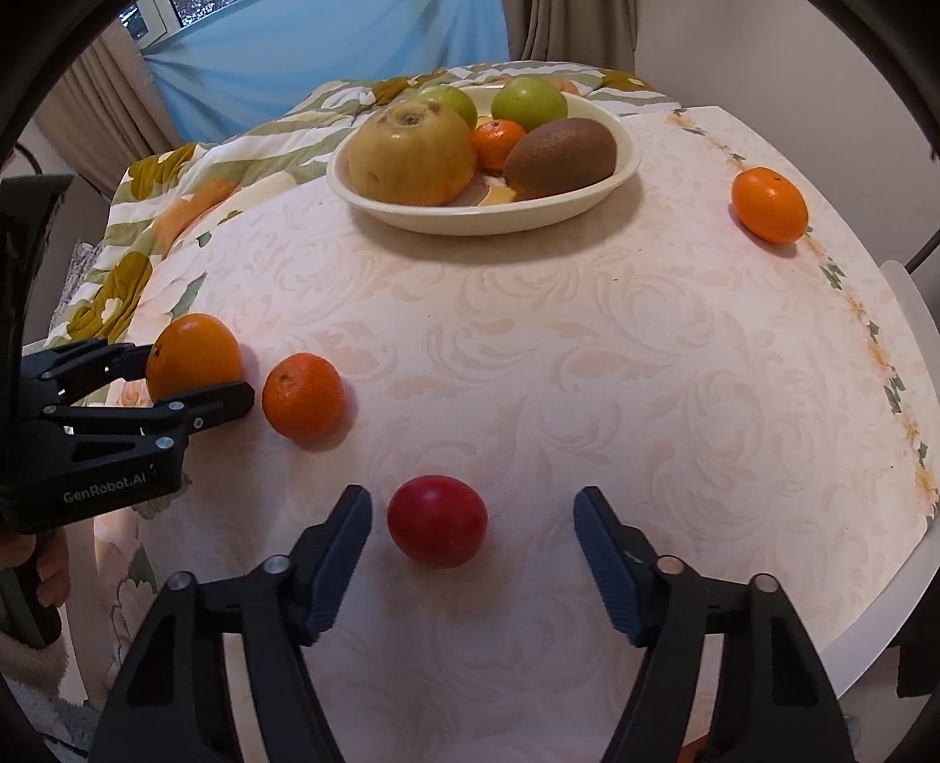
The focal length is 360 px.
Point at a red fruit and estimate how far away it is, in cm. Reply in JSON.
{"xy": [435, 515], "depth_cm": 10.6}
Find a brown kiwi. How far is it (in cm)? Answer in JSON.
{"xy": [566, 155], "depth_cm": 14.2}
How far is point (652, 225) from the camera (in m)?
0.175
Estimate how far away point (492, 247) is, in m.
0.178
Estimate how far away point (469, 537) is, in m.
0.107
